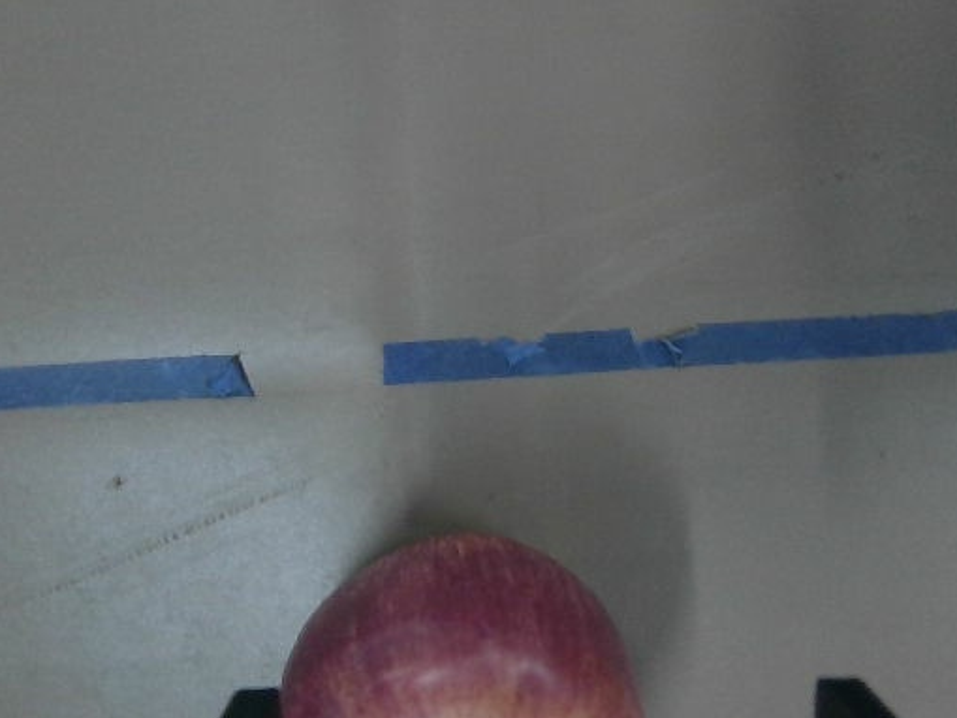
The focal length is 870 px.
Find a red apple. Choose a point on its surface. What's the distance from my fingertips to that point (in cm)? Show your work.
Where the fingertips would meet: at (542, 704), depth ≈ 16.0 cm
Red apple: at (459, 696), depth ≈ 15.0 cm
Forward = object depth - fingertip depth = 15.0 - 16.0 = -1.0 cm
Right of the fingertips ≈ -1.5 cm
Down from the fingertips ≈ -0.5 cm
Distance = √(forward² + right² + down²) = √((-1.0)² + (-1.5)² + (-0.5)²) = 1.9 cm
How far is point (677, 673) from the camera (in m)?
0.218
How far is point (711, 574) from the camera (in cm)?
21.6
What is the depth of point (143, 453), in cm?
20.9
